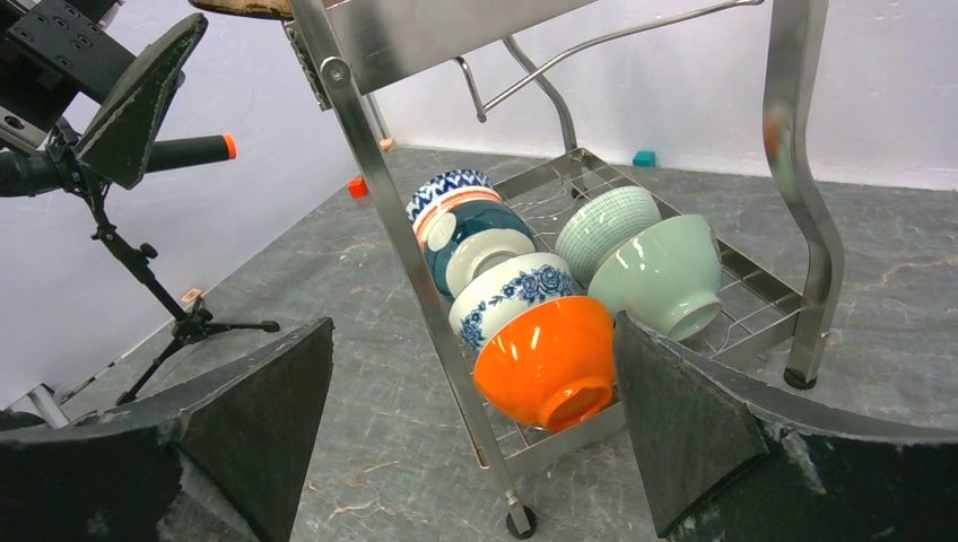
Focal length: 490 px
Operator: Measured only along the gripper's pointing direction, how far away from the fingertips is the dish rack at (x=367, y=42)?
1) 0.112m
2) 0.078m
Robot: 2)
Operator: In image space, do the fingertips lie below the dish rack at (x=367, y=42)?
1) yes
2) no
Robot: 1)
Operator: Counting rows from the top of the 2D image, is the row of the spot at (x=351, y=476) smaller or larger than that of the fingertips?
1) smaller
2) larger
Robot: 2)
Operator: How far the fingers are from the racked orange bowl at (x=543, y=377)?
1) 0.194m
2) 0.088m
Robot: 1)
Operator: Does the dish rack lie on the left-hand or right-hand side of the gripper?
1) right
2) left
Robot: 2)
